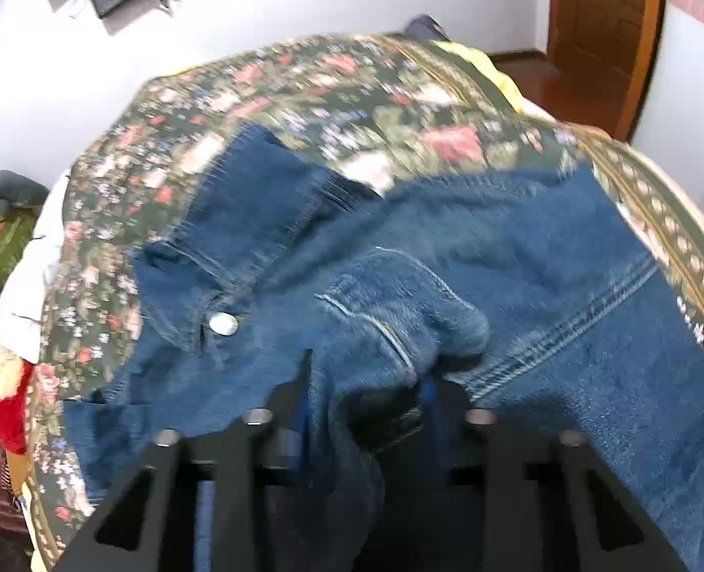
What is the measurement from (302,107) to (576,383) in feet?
0.971

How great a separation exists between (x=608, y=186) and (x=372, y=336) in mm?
214

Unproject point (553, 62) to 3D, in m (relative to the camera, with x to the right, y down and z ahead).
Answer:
(1.280, -1.453, 1.297)

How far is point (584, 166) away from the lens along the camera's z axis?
0.520 feet

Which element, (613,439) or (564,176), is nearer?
(613,439)

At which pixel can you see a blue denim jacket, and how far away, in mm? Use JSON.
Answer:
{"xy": [546, 267], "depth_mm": 139}

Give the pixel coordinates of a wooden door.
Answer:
(606, 29)

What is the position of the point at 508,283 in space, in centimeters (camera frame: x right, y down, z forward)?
(7.9, -0.1, 14.5)

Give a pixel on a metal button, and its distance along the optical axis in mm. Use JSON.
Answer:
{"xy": [223, 322], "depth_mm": 216}

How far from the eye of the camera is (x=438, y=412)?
8.2cm

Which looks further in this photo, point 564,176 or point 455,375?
point 564,176

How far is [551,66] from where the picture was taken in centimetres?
132.3

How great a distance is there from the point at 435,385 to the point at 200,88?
0.634 meters

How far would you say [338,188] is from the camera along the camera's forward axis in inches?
7.79

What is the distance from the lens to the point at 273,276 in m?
0.212

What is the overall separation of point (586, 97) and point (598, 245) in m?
1.849

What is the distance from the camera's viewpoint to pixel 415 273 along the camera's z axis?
0.426 feet

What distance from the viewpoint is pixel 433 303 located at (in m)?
0.121

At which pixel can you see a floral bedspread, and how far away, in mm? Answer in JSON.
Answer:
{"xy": [318, 90], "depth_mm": 292}

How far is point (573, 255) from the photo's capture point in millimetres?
136

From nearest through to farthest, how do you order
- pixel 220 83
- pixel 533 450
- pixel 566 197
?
pixel 533 450 < pixel 566 197 < pixel 220 83
